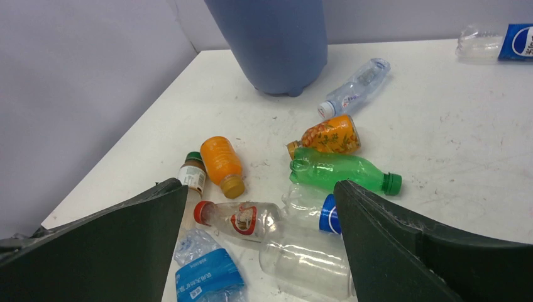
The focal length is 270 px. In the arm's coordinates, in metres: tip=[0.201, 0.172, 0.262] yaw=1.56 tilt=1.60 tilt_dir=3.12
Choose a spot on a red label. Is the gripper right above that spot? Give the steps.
Red label: pixel (243, 219)
Where the gripper would land: (336, 300)
Error right in the image ≈ -0.104 m
Error up in the image ≈ 0.101 m
Image right, in the arm's axes = (cos(yaw), sin(yaw)) = (cos(1.56), sin(1.56)) = (0.011, 1.000)
Image up, in the arm's axes = (-sin(yaw), cos(yaw)) = (-1.000, 0.011)
Move = error right × image right + error up × image up = -0.104 × (0.011, 1.000) + 0.101 × (-1.000, 0.011) = (-0.102, -0.103) m
New position = tip + move = (0.201, 0.172) + (-0.102, -0.103) = (0.099, 0.069) m
Distance to move = √((-0.102)² + (-0.103)²) = 0.145 m
Lined up (within 0.02 m)? 0.145 ≥ 0.02, so no
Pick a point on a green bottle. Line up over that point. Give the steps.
Green bottle: pixel (320, 169)
Where the gripper would land: (336, 300)
Error right in the image ≈ 0.014 m, after correcting for the viewing angle (in raw pixels, the point is left of the landing spot)
Error up in the image ≈ 0.162 m
Image right, in the arm's axes = (cos(yaw), sin(yaw)) = (cos(1.56), sin(1.56)) = (0.011, 1.000)
Image up, in the arm's axes = (-sin(yaw), cos(yaw)) = (-1.000, 0.011)
Move = error right × image right + error up × image up = 0.014 × (0.011, 1.000) + 0.162 × (-1.000, 0.011) = (-0.162, 0.016) m
New position = tip + move = (0.201, 0.172) + (-0.162, 0.016) = (0.039, 0.188) m
Distance to move = √((-0.162)² + 0.016²) = 0.163 m
Already lined up (within 0.02 m)? 0.163 ≥ 0.02, so no
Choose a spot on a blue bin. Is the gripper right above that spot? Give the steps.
Blue bin: pixel (273, 29)
Where the gripper would land: (336, 300)
Error right in the image ≈ -0.016 m
Error up in the image ≈ 0.408 m
Image right, in the arm's axes = (cos(yaw), sin(yaw)) = (cos(1.56), sin(1.56)) = (0.011, 1.000)
Image up, in the arm's axes = (-sin(yaw), cos(yaw)) = (-1.000, 0.011)
Move = error right × image right + error up × image up = -0.016 × (0.011, 1.000) + 0.408 × (-1.000, 0.011) = (-0.408, -0.012) m
New position = tip + move = (0.201, 0.172) + (-0.408, -0.012) = (-0.207, 0.160) m
Distance to move = √((-0.408)² + (-0.012)²) = 0.408 m
Lined up (within 0.02 m)? 0.408 ≥ 0.02, so no
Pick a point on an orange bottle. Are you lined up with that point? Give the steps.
Orange bottle: pixel (219, 155)
Where the gripper would land: (336, 300)
Error right in the image ≈ -0.160 m
Error up in the image ≈ 0.236 m
Image right, in the arm's axes = (cos(yaw), sin(yaw)) = (cos(1.56), sin(1.56)) = (0.011, 1.000)
Image up, in the arm's axes = (-sin(yaw), cos(yaw)) = (-1.000, 0.011)
Move = error right × image right + error up × image up = -0.160 × (0.011, 1.000) + 0.236 × (-1.000, 0.011) = (-0.238, -0.157) m
New position = tip + move = (0.201, 0.172) + (-0.238, -0.157) = (-0.037, 0.015) m
Distance to move = √((-0.238)² + (-0.157)²) = 0.285 m
Lined up (within 0.02 m)? 0.285 ≥ 0.02, so no
